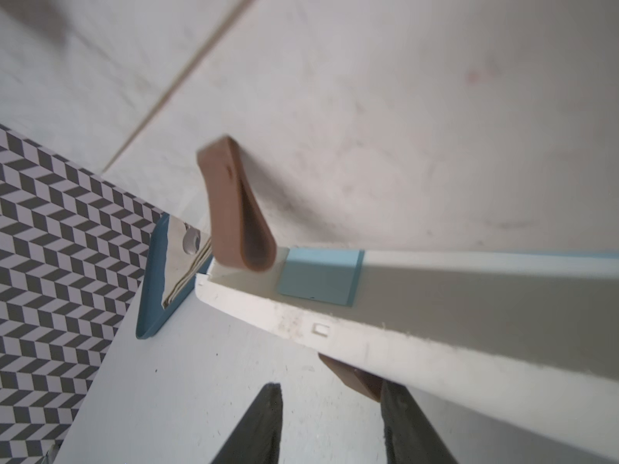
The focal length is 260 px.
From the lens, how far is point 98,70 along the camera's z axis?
7.5 centimetres

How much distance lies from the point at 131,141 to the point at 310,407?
6.63 inches

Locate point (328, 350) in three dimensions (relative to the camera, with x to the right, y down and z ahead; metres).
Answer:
(0.007, 0.038, 0.085)

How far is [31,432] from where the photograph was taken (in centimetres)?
45.0

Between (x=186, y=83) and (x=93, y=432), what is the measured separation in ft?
1.66

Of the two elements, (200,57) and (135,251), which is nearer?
(200,57)

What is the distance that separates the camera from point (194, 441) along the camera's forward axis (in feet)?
0.73

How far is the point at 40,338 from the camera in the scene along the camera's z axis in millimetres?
467

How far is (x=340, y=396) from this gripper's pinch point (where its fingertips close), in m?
0.08

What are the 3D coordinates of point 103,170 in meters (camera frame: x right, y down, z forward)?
(-0.103, -0.028, 0.133)

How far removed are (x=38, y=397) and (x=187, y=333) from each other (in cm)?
40.2

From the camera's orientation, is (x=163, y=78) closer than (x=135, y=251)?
Yes

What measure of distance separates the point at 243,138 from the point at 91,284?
62.3cm

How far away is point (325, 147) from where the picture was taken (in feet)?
0.22

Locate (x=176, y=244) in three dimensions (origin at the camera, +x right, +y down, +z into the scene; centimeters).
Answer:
(-21.8, 2.1, 43.0)

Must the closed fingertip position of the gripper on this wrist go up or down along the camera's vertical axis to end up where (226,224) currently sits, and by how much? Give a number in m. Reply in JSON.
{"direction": "up", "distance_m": 0.056}

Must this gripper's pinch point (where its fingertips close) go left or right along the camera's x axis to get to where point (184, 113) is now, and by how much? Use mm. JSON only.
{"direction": "left", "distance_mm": 39}

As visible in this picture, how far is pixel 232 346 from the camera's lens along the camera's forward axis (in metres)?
0.24

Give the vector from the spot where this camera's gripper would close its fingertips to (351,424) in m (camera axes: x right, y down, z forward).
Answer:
(0.022, 0.049, 0.052)

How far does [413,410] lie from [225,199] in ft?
0.26

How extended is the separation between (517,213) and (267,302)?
0.09 meters

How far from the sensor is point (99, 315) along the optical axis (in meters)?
0.53

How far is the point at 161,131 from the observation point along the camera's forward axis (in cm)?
8.9

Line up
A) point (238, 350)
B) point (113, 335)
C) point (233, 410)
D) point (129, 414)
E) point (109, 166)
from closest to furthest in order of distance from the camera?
point (109, 166) < point (233, 410) < point (238, 350) < point (129, 414) < point (113, 335)

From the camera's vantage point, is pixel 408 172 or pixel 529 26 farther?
pixel 408 172

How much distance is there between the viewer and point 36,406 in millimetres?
457

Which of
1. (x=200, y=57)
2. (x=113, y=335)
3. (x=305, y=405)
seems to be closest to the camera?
(x=200, y=57)
